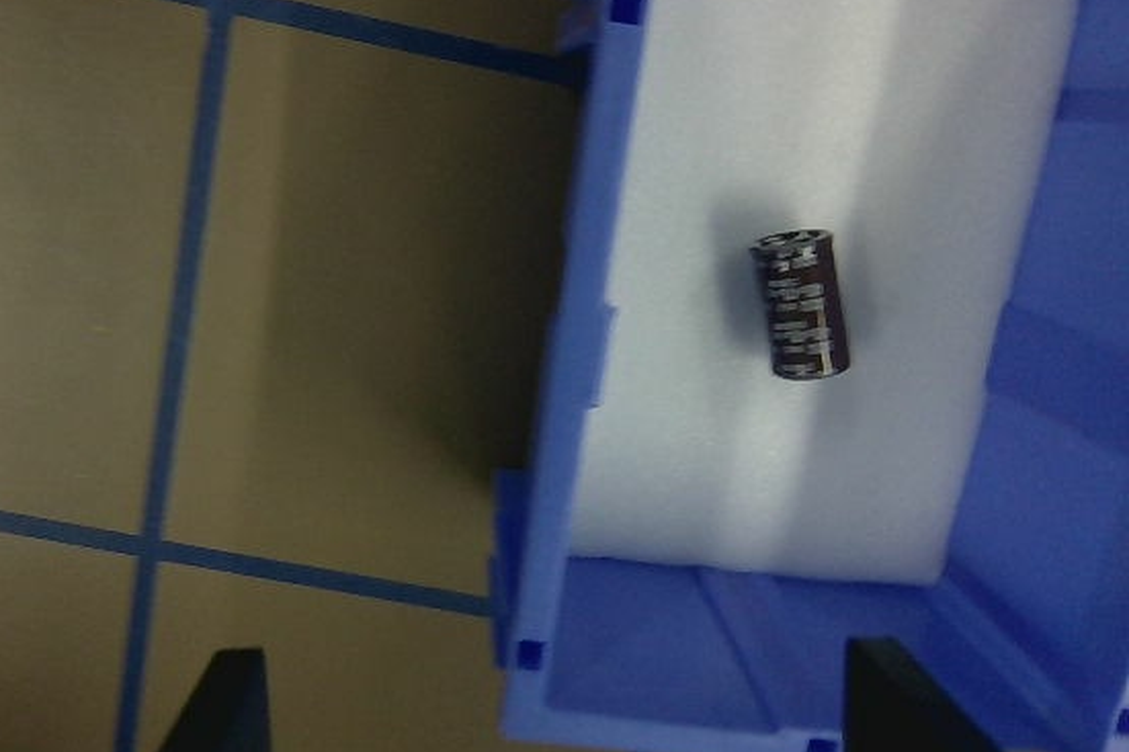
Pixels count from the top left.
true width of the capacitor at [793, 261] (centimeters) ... 2.7
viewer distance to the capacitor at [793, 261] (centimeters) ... 36.6
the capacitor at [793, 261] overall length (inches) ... 2.3
